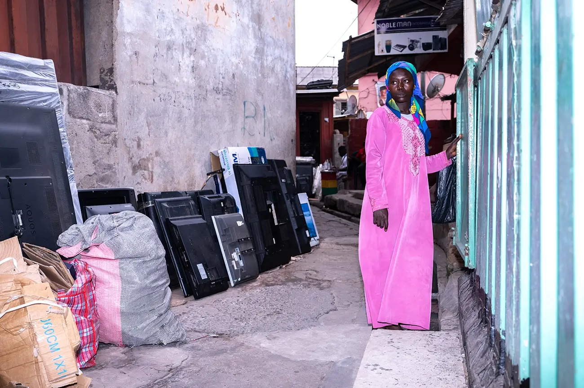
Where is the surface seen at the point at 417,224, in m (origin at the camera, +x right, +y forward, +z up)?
(0.74, 3.11, -0.18)

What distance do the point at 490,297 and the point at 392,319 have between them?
4.03ft

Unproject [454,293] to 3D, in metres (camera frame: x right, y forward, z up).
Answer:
(1.00, 3.25, -0.61)

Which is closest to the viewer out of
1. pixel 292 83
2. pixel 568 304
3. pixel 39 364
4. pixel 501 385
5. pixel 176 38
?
pixel 568 304

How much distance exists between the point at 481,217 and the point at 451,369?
659mm

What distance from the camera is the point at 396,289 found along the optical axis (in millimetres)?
3072

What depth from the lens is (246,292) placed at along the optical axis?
4434 mm

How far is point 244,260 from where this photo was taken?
15.8ft

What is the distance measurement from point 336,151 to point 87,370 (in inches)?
766

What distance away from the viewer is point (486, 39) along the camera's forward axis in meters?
2.23

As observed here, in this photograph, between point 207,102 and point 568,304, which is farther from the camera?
point 207,102

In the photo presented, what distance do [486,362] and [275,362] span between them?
53.2 inches

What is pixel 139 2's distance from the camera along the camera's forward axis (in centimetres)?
489

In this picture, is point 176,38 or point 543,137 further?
point 176,38

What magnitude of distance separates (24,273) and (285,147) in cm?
569

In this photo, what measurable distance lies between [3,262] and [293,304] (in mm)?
2117

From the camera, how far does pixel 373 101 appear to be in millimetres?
24359

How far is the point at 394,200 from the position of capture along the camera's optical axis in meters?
3.18

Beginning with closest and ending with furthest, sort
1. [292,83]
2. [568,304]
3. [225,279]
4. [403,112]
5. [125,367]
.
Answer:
[568,304] → [125,367] → [403,112] → [225,279] → [292,83]

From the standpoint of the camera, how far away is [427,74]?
2056 cm

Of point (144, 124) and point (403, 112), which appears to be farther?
point (144, 124)

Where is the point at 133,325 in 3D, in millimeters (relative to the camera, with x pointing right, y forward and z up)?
(-914, 3031, -757)

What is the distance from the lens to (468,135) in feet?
9.52
